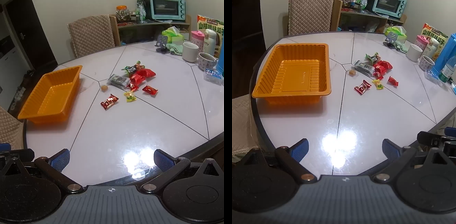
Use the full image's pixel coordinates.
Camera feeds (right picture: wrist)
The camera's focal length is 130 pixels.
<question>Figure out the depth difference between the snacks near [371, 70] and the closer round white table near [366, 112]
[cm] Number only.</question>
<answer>9</answer>
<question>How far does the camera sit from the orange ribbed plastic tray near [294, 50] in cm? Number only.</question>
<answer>44</answer>
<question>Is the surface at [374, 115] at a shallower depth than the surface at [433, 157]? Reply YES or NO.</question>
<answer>NO.</answer>
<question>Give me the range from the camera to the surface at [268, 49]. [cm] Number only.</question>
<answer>50</answer>
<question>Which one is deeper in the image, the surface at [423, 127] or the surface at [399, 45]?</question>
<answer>surface at [399, 45]</answer>
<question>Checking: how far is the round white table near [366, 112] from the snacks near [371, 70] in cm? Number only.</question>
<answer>19</answer>
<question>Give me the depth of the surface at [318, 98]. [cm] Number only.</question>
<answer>35</answer>
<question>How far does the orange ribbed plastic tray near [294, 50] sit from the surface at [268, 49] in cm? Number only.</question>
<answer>19</answer>
